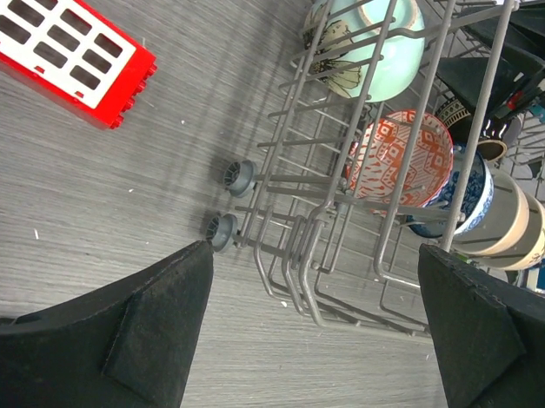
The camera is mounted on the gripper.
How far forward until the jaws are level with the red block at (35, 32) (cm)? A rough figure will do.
15 centimeters

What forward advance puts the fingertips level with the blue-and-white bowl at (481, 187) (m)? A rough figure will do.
0.18 meters

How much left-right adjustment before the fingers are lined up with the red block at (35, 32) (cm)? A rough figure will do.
left 18 centimeters

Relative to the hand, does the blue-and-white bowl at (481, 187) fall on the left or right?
right

